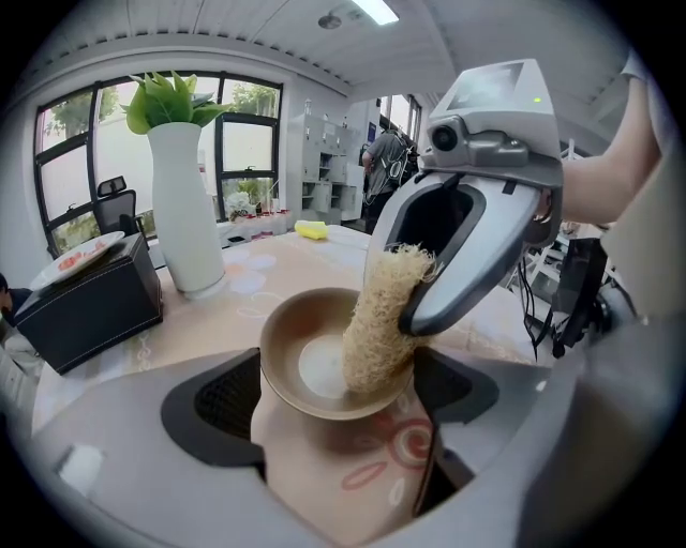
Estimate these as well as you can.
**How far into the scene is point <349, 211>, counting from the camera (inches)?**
112.9

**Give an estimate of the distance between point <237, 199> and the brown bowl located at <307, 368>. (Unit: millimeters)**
2604

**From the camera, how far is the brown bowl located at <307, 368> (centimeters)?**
12.6

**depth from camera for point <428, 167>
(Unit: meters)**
0.119

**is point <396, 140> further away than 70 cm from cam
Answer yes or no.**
Yes.

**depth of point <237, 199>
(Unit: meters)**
1.996

